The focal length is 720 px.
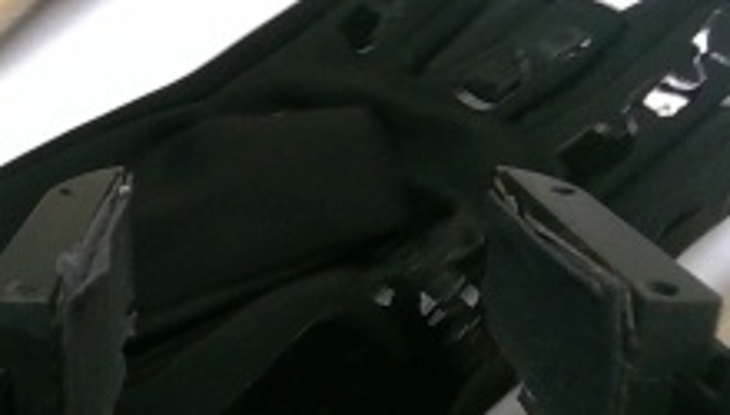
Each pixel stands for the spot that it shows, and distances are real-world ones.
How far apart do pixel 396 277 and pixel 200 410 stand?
0.120 feet

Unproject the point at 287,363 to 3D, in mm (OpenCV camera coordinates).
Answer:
(-12, 23, 105)

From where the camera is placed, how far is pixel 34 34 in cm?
17.3

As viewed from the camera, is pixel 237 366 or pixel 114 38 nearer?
pixel 237 366

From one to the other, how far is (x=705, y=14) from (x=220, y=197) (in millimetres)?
117

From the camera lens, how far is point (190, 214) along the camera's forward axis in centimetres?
12.0

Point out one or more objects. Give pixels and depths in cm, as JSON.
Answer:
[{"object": "black glove", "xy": [326, 151], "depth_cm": 12.9}]

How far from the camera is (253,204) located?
0.400ft

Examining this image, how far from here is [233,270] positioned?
0.12 meters

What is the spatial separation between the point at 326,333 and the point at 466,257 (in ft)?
0.09

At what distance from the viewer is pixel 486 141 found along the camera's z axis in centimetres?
13.8

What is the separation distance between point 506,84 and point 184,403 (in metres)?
0.09

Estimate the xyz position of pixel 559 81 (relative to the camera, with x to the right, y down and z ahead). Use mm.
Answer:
(40, -26, 158)

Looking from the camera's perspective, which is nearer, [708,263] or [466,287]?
[466,287]

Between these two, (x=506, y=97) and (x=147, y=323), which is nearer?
(x=147, y=323)

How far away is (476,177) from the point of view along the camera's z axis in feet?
0.44

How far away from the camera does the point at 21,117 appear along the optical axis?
0.16m

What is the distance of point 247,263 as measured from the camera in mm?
116
